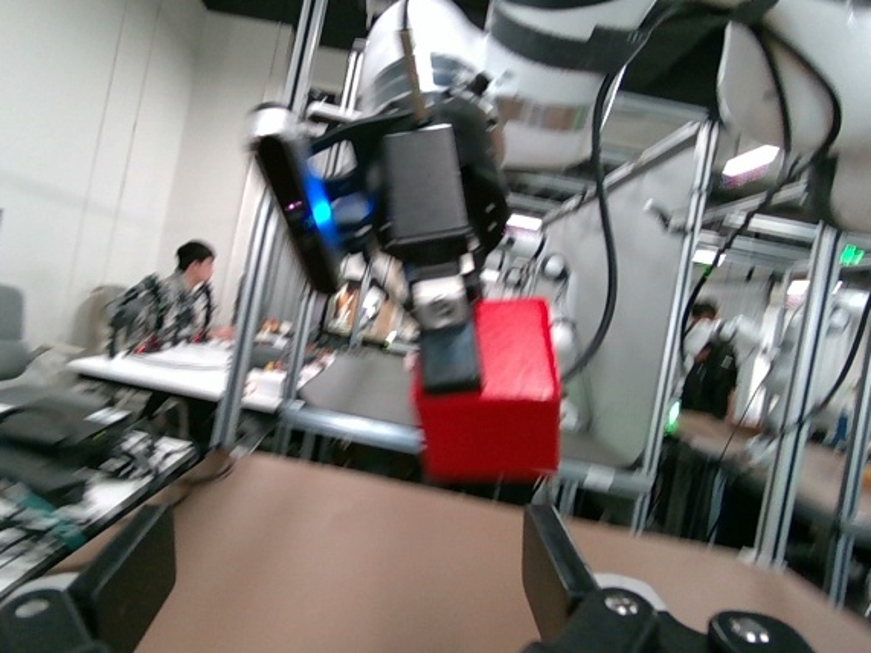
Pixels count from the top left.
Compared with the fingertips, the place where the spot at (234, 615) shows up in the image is lower.
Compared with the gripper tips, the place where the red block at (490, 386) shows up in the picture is higher.
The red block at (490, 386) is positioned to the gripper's right.
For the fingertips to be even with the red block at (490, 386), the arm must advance 16.2 centimetres.
